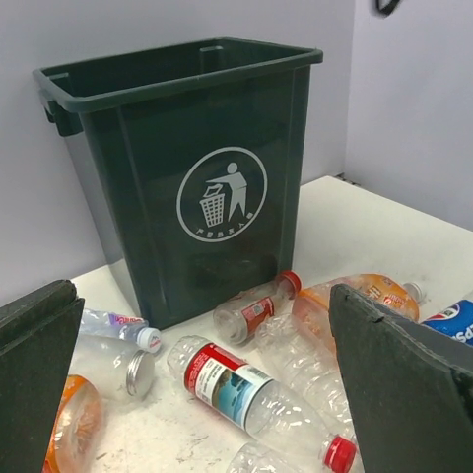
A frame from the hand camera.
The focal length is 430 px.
Looking at this frame, how far are the fingertips from the bin @ (188, 110)? Tell me briefly.
The fingertips are 0.347m from the bin @ (188, 110).

